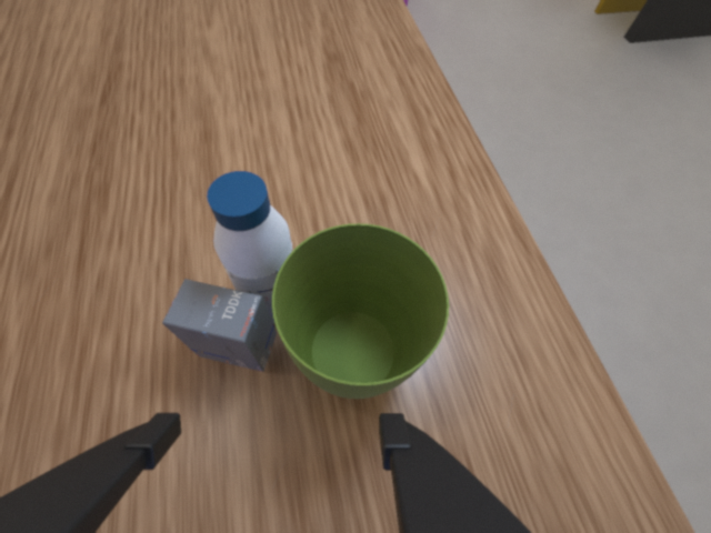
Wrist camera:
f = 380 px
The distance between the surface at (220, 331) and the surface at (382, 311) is 12.0 cm.
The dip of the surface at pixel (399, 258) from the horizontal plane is 87 deg.
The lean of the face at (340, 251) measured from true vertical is 3 deg.
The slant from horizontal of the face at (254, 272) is 89 deg.
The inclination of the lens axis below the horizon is 60 deg.
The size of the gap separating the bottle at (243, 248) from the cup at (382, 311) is 1.0 cm.
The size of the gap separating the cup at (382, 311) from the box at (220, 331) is 1.5 cm.
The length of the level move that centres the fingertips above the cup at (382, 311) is 7.5 cm.
